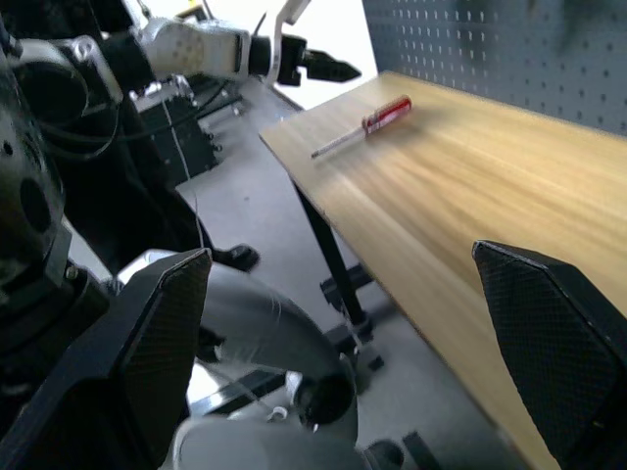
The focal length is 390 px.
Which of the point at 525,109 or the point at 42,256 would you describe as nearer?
the point at 42,256

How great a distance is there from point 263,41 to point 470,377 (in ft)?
1.346

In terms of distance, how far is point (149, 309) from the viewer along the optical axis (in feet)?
0.229

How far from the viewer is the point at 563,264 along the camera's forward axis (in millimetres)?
77

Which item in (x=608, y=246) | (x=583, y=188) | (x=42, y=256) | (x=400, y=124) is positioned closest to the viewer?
(x=42, y=256)

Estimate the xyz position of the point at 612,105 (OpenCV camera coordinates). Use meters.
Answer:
(0.303, -0.129, 0.378)

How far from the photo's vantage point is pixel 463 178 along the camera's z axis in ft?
1.385

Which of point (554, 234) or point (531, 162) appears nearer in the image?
point (554, 234)

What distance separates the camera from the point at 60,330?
21.8 cm

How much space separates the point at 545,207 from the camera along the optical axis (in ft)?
1.141

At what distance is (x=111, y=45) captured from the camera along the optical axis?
0.401 m

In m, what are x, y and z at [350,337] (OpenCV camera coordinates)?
(0.102, 0.247, 0.931)

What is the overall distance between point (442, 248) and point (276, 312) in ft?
0.738

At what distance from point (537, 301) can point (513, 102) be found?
0.509 meters

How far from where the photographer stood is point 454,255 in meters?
0.341

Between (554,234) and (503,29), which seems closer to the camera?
(554,234)

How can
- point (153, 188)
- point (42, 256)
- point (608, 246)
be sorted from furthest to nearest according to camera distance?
point (153, 188), point (608, 246), point (42, 256)

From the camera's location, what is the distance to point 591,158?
379 mm

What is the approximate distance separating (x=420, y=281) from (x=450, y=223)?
0.077 m

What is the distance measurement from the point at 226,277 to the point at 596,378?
423 mm

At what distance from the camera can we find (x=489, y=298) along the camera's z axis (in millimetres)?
99

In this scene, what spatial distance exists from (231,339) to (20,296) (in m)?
0.274

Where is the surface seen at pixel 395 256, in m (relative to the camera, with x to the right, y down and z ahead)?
(0.083, 0.020, 0.365)
